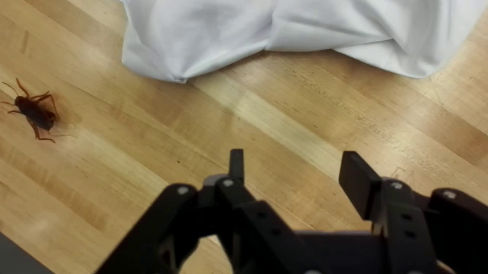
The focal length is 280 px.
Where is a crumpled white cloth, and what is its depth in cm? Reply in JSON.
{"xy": [214, 34], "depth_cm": 24.7}
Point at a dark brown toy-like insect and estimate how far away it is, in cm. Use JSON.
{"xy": [35, 113], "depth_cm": 30.6}
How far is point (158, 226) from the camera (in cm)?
9.4
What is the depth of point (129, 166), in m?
0.313
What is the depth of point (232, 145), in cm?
28.5
